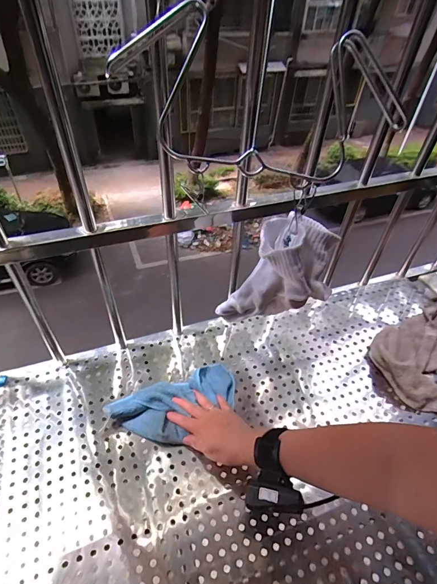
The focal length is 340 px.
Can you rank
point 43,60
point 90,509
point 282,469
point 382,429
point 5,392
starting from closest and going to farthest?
1. point 43,60
2. point 382,429
3. point 282,469
4. point 90,509
5. point 5,392

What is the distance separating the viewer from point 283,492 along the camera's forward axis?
0.429 meters

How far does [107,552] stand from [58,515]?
8.7 centimetres

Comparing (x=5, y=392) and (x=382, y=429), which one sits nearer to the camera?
(x=382, y=429)

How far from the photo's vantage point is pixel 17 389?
60.7 centimetres

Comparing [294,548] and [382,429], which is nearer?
[382,429]

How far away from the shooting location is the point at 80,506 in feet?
1.585

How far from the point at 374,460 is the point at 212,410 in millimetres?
259

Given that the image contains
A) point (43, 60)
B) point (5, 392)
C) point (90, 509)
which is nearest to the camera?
point (43, 60)

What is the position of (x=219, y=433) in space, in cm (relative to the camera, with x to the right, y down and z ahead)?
(0.2, 21.3, 51.7)

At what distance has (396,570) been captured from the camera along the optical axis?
1.485 feet

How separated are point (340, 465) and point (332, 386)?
264mm

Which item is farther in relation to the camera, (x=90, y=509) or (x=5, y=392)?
(x=5, y=392)

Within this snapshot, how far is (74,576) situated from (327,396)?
0.464m

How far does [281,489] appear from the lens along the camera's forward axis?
1.418 feet

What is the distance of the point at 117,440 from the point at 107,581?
17.6 centimetres

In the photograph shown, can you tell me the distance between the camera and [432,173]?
65.0 cm

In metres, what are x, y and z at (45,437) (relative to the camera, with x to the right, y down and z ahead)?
(-0.282, 0.237, 0.552)

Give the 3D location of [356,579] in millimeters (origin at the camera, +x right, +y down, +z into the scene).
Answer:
(179, 373, 448)

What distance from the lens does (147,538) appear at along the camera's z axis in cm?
46.3

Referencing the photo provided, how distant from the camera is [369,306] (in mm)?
776

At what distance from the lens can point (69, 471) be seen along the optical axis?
0.514 m

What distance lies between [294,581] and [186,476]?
0.191 metres
